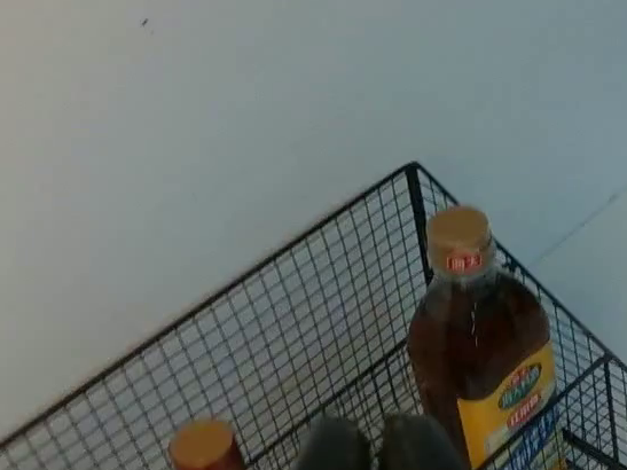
### If I'm looking through this camera, how far away is pixel x=124, y=326?
(a) 101.6 cm
(b) 64.3 cm
(c) 160.4 cm
b

### is pixel x=313, y=10 closer than 40 cm to the camera
(a) No
(b) Yes
a

### Need the closer of pixel x=118, y=179 and pixel x=257, y=256 to the camera.
(a) pixel x=257, y=256
(b) pixel x=118, y=179
b

### Tell me how far into the scene pixel x=60, y=122 sits, measured from the camera.
(a) 349.0 cm
(b) 102.9 cm
(c) 55.9 cm
(d) 189.5 cm
c

### How far away does pixel x=148, y=241 sit from the point where this was shot?
(a) 62.9 cm
(b) 18.6 cm
(c) 10.1 cm
(d) 34.2 cm
a

### Find the distance between pixel x=41, y=357 and the camera.
(a) 61.3 cm
(b) 35.0 cm
a

### How far is pixel x=148, y=241 located from pixel x=124, y=326?
(a) 2.9 cm
(b) 1.5 cm
(c) 5.7 cm
c

